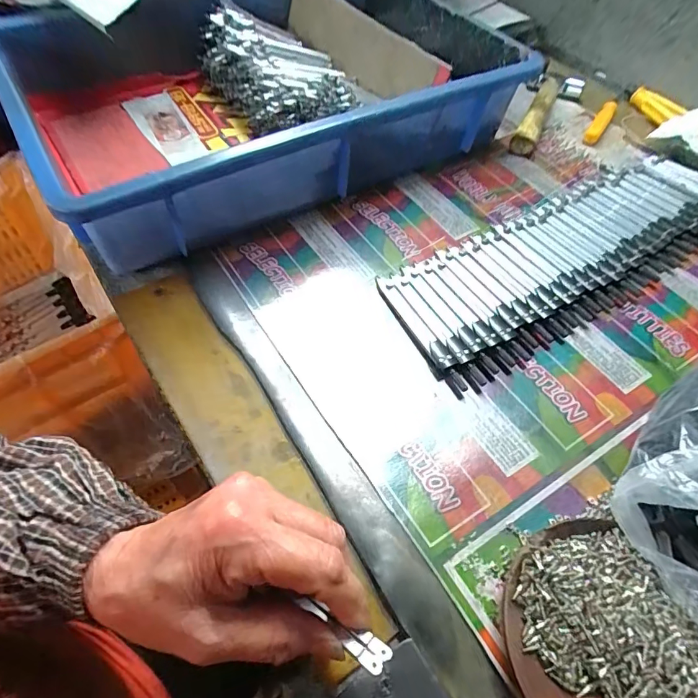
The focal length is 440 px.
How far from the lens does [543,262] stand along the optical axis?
37.7cm

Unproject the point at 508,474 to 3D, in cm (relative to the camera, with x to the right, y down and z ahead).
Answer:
(9.8, 7.8, 27.6)

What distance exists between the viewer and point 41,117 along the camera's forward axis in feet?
1.368

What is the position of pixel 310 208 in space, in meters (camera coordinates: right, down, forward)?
(-0.035, -0.121, 0.392)

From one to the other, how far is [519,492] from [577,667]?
0.292 feet

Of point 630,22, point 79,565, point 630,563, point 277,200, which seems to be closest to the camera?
point 79,565

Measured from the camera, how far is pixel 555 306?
0.349m

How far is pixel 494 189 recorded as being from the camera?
1.440 feet

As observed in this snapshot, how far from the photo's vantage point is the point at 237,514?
0.540 ft

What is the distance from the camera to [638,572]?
8.97 inches

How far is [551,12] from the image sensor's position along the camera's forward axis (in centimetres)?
58.4

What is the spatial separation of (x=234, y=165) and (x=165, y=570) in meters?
0.257

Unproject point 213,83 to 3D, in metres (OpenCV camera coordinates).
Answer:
(-0.149, -0.287, 0.492)

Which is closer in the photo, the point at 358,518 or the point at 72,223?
the point at 358,518

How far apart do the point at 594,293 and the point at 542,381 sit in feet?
0.311

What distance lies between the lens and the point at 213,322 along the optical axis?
32.4 centimetres

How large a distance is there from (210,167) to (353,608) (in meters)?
0.278

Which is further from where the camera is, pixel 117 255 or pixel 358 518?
pixel 117 255

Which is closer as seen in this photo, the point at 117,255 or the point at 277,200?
the point at 117,255

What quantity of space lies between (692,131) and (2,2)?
2.228ft

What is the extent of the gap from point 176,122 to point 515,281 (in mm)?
357

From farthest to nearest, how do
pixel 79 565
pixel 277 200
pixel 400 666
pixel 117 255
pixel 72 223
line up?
pixel 277 200
pixel 117 255
pixel 72 223
pixel 400 666
pixel 79 565

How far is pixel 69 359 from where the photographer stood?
0.456m
